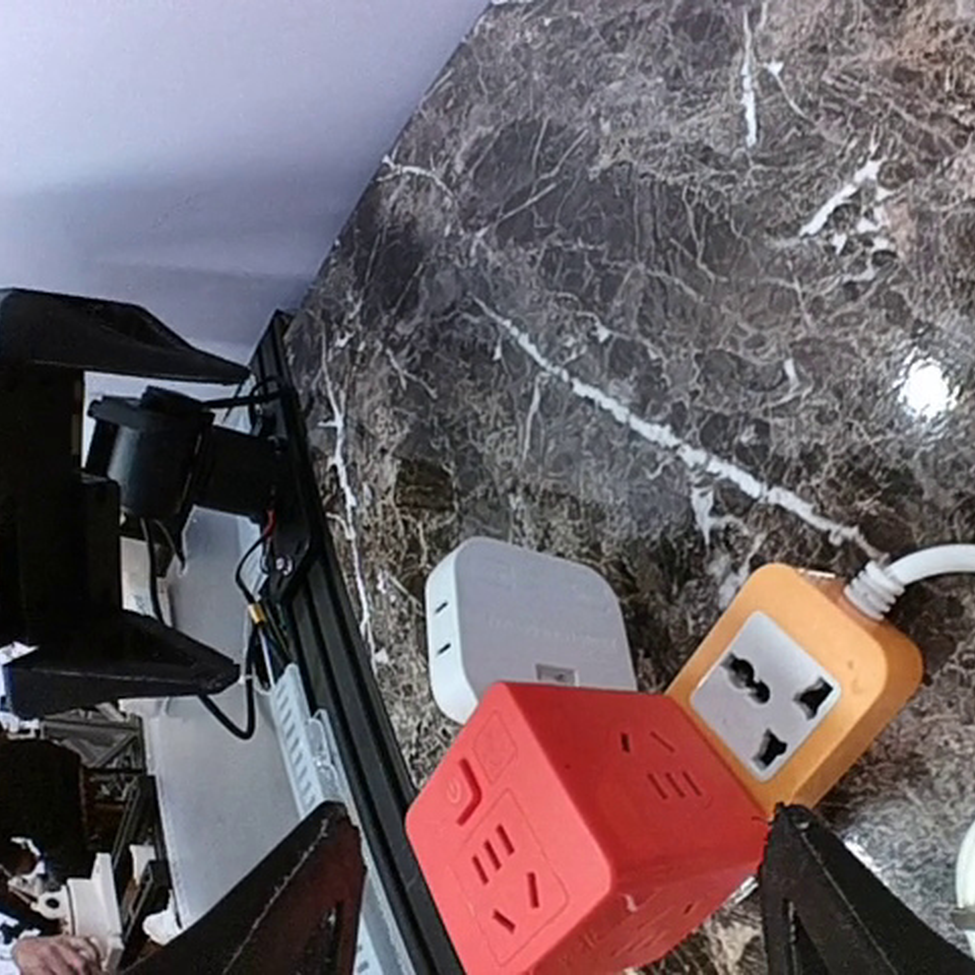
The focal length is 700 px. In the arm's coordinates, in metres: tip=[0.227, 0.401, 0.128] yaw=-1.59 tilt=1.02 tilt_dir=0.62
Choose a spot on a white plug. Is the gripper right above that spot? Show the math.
White plug: at (514, 614)
Going straight down, the gripper lands at: (823, 776)
Error right in the image ≈ -0.075 m
Error up in the image ≈ 0.047 m
Image right, in the arm's axes = (cos(yaw), sin(yaw)) = (cos(-1.59), sin(-1.59)) = (-0.019, -1.000)
Image up, in the arm's axes = (-sin(yaw), cos(yaw)) = (1.000, -0.019)
Move = error right × image right + error up × image up = -0.075 × (-0.019, -1.000) + 0.047 × (1.000, -0.019) = (0.048, 0.074) m
New position = tip + move = (0.227, 0.401) + (0.048, 0.074) = (0.275, 0.475) m
Length of the move = √(0.048² + 0.074²) = 0.088 m
Lined up (within 0.02 m)? 0.088 ≥ 0.02, so no
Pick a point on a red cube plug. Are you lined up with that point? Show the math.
Red cube plug: at (583, 831)
Going straight down, the gripper lands at: (823, 776)
Error right in the image ≈ -0.021 m
Error up in the image ≈ -0.004 m
Image right, in the arm's axes = (cos(yaw), sin(yaw)) = (cos(-1.59), sin(-1.59)) = (-0.019, -1.000)
Image up, in the arm's axes = (-sin(yaw), cos(yaw)) = (1.000, -0.019)
Move = error right × image right + error up × image up = -0.021 × (-0.019, -1.000) + (-0.004) × (1.000, -0.019) = (-0.004, 0.021) m
New position = tip + move = (0.227, 0.401) + (-0.004, 0.021) = (0.223, 0.422) m
Length of the move = √((-0.004)² + 0.021²) = 0.021 m
Lined up (within 0.02 m)? 0.021 ≥ 0.02, so no
